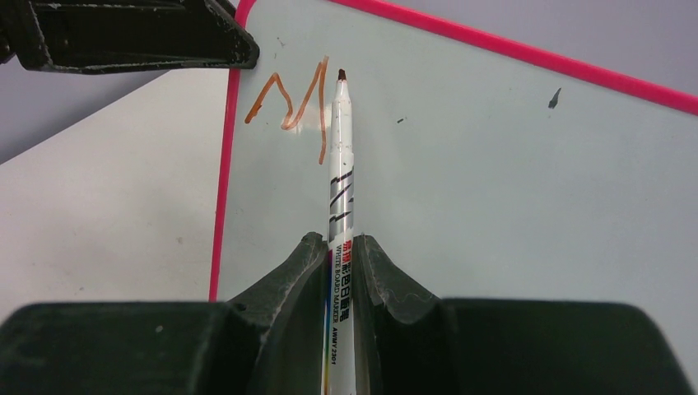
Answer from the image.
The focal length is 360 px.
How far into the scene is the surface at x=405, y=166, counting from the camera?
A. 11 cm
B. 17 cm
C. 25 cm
B
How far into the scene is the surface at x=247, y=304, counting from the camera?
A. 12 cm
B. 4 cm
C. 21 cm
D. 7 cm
D
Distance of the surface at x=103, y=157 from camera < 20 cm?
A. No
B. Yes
A
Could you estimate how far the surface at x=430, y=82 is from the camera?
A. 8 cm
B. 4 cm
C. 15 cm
C
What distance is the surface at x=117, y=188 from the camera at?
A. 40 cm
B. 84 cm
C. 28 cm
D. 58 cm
A
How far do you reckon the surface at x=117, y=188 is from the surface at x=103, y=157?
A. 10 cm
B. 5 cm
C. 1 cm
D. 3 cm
B
